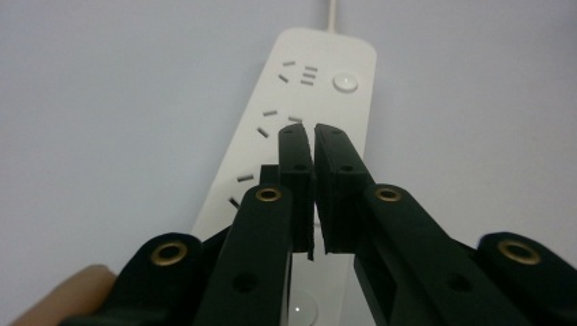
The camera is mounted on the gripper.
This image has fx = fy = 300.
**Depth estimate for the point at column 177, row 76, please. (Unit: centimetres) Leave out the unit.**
21.6

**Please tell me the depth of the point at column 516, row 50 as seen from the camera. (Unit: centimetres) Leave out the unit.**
24.9

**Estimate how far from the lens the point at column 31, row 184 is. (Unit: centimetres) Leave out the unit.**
16.6

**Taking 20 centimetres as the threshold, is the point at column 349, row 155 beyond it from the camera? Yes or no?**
no

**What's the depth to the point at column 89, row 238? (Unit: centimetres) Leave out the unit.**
15.1

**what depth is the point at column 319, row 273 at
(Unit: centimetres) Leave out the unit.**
11.7

